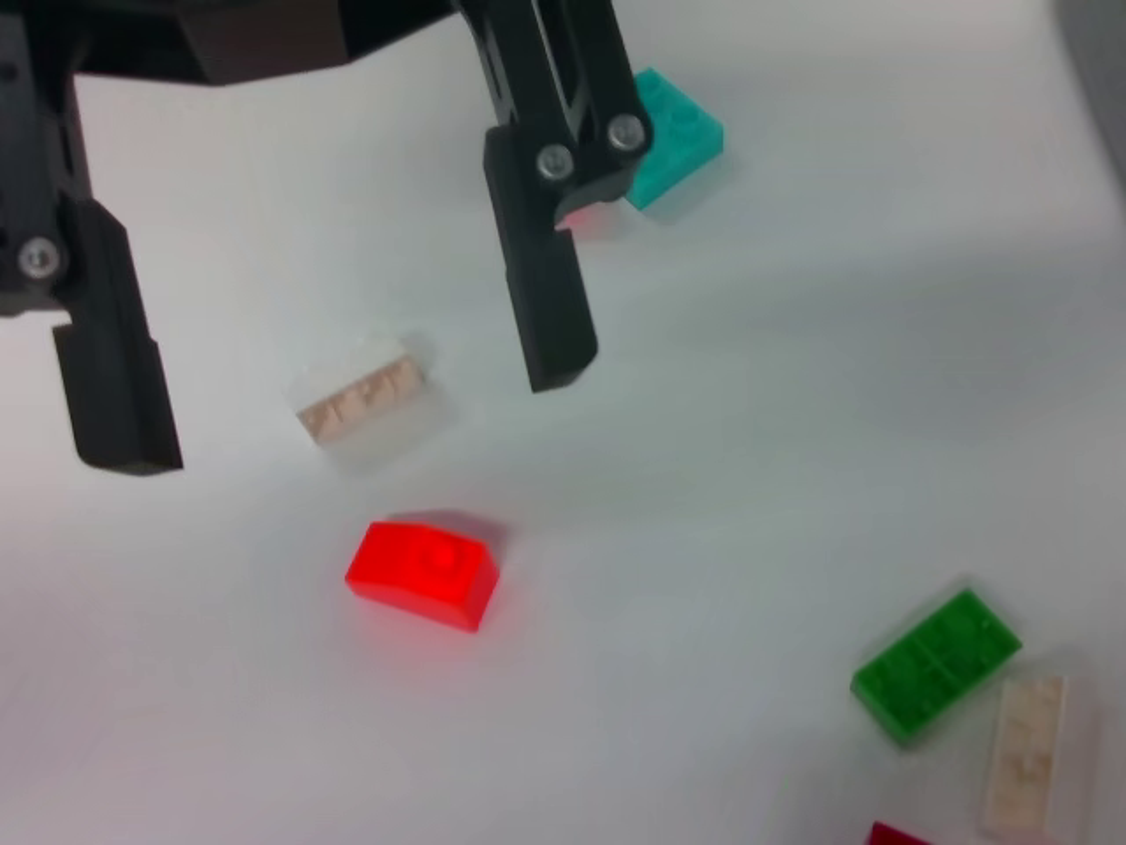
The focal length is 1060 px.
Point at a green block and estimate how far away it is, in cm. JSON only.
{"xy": [933, 668], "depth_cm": 22.2}
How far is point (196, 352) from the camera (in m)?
0.29
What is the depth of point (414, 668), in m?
0.24
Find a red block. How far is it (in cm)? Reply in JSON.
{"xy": [424, 571], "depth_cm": 23.6}
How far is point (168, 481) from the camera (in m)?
0.27
